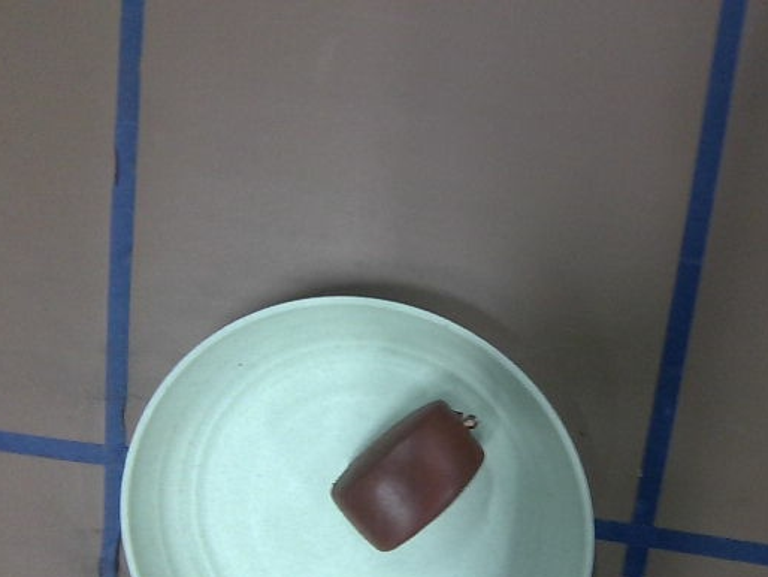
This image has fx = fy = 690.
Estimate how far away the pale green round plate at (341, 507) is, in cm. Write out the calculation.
Actual size ≈ 19.5 cm
Edge pixels: (123, 507), (590, 507)
Size in pixels = 590 - 123 = 467 px
Distance = focal length * actual size / size in pixels = 690 * 19.5 / 467 = 28.8 cm
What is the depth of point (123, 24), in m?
0.282
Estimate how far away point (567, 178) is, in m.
0.282
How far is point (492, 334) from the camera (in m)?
0.294
